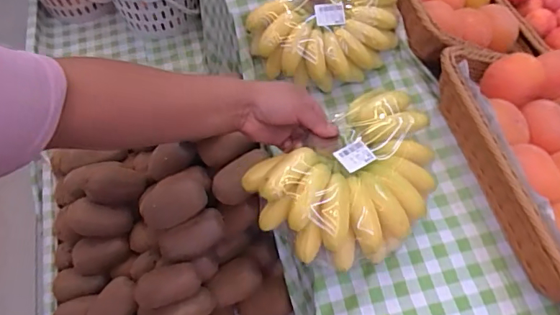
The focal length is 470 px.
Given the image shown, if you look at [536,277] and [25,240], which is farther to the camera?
[25,240]

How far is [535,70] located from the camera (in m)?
0.570

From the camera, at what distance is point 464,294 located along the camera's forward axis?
51.0cm

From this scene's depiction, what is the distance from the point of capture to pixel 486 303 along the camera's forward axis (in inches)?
19.91

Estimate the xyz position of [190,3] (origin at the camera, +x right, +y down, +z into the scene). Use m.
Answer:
(-0.147, -0.253, 0.756)

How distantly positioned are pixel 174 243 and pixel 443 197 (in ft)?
1.085

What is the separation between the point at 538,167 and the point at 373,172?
7.03 inches

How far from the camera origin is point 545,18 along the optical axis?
0.688 meters

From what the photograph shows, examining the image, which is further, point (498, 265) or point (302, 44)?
point (302, 44)

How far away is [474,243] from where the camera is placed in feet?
1.759

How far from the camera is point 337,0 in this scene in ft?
1.949

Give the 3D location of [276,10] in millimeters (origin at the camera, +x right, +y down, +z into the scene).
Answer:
(-4, -185, 582)

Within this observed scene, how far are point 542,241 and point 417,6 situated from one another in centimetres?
31.0

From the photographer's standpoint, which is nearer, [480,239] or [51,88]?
[51,88]

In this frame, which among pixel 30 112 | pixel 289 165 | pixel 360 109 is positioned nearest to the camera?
pixel 30 112

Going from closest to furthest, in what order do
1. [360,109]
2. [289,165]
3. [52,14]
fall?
[289,165] → [360,109] → [52,14]

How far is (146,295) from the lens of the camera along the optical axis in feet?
1.848

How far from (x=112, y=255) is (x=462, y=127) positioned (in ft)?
1.619

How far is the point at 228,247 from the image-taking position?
642 millimetres

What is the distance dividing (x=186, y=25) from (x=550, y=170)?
1.862ft

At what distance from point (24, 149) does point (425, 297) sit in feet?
1.350

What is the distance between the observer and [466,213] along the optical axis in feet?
1.812

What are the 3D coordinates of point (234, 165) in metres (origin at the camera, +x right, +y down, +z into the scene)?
(-0.059, 0.009, 0.602)
